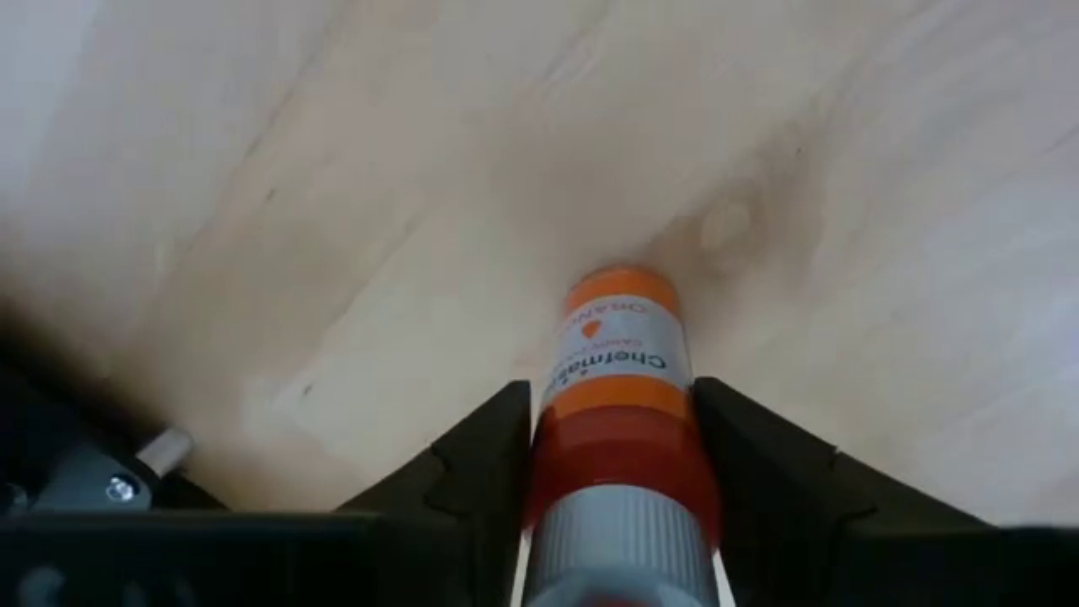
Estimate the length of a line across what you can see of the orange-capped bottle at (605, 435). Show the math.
True size ~ 2.7 cm
Endpoints: (535, 435), (698, 435)
Apparent size = 698 - 535 = 163 px
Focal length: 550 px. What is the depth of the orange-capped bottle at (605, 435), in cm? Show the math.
Depth = focal length * true size / apparent size = 550 * 2.7 / 163 = 9.1 cm
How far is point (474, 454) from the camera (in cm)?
7.2
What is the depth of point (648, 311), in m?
0.120
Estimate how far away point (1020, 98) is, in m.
0.121
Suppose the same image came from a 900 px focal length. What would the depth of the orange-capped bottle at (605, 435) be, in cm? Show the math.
Depth = focal length * true size / apparent size = 900 * 2.7 / 163 = 14.9 cm
